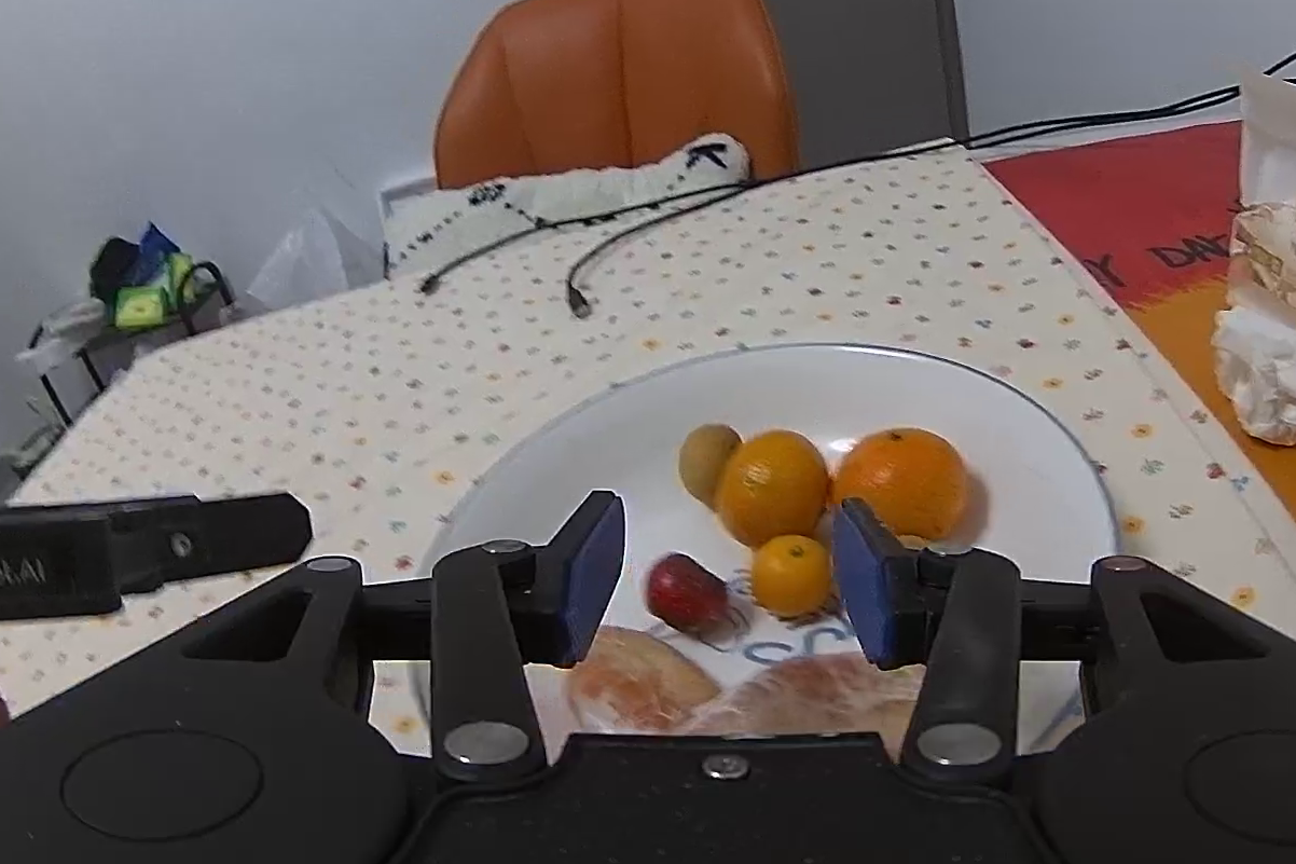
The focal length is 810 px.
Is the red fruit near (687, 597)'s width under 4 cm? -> yes
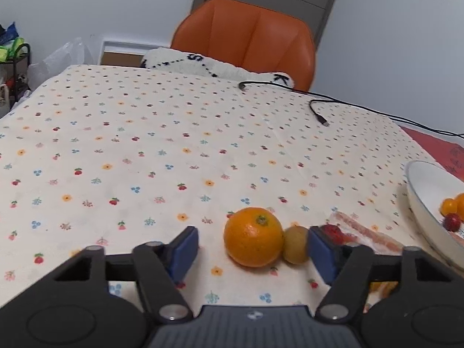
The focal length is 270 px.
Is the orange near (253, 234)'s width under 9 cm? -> yes
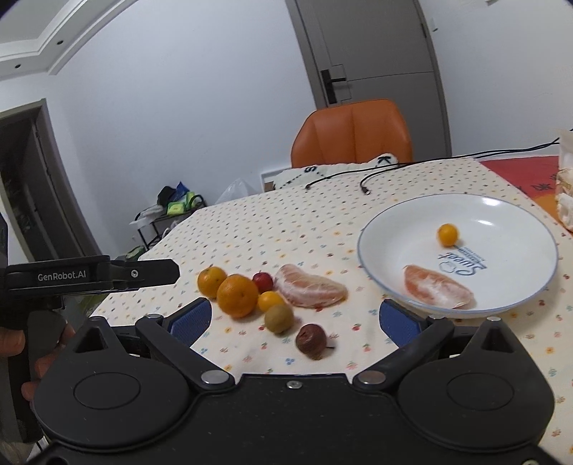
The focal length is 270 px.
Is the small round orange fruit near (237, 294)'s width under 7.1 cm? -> yes
